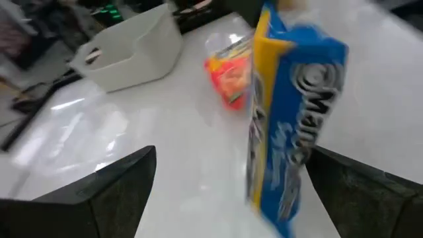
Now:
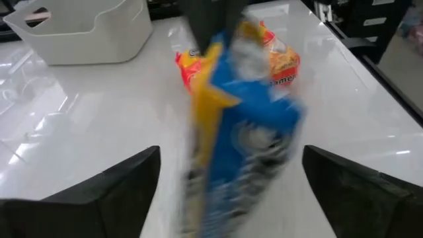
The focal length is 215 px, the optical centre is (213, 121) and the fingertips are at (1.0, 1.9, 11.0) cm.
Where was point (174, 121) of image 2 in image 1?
[211, 123]
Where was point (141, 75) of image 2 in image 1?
[177, 86]
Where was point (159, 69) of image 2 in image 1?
[192, 78]
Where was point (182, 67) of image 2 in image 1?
[211, 71]
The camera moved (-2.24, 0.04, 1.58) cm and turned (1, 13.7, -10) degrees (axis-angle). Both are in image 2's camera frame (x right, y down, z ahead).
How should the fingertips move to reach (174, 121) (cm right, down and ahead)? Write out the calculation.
Same point in image 1: (211, 123)
Lens distortion: small
Without the rotation = (211, 123) rotated by (-1, -13.7, 10) degrees = (158, 122)
Parallax in x = 158 - 174 = -16 px
Pixels from centre = 158 - 213 = -55 px
Depth = (focal length · move right - pixels from centre · move ahead) / parallax = (215 · (-2.24) - (-55) · 1.58) / (-16) = (-481.6 - (-86.9)) / (-16) = -394.7 / (-16) = 24.7 cm
Right of the camera = (x - centre x) · depth / focal length = (174 - 213) · 24.7 / 215 = -4.5 cm
Down from the camera = (y - centre y) · depth / focal length = (121 - 121) · 24.7 / 215 = 0.0 cm
Offset = (right, down, depth) - fingertips = (-4.5, 0.0, 24.7) - (1.0, 1.9, 11.0) = (-5.5, -1.9, 13.7) cm
Between the fingers? no
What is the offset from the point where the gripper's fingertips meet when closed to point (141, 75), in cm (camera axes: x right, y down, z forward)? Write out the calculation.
Same point in image 1: (177, 86)
Lens distortion: small, but the shift is too small to rely on once the turn is undone
Depth ≈ 32.5 cm
Right of the camera = (x - centre x) · depth / focal length = (141 - 213) · 32.5 / 215 = -10.9 cm
Down from the camera = (y - centre y) · depth / focal length = (75 - 121) · 32.5 / 215 = -7.0 cm
Offset = (right, down, depth) - fingertips = (-10.9, -7.0, 32.5) - (1.0, 1.9, 11.0) = (-11.9, -8.9, 21.5) cm
Between the fingers? no
